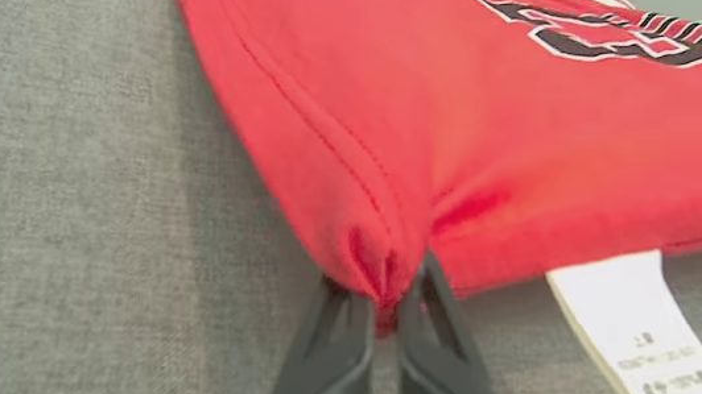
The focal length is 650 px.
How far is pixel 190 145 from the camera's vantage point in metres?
0.161

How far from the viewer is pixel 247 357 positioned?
0.429ft

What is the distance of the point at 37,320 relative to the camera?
4.76 inches

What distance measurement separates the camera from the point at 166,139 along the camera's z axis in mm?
161

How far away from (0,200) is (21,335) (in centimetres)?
3.2

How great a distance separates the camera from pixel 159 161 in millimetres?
155

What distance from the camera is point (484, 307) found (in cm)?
16.2

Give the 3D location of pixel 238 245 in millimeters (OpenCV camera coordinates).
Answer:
(-26, 11, 147)

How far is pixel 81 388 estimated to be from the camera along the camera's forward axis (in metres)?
0.116

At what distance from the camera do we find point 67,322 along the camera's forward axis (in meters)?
0.123

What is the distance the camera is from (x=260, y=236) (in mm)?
151

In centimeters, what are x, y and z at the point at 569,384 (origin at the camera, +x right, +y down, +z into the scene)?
(5.4, 4.6, 15.6)

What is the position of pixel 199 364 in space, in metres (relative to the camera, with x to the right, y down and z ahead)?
(-0.030, 0.033, 0.126)
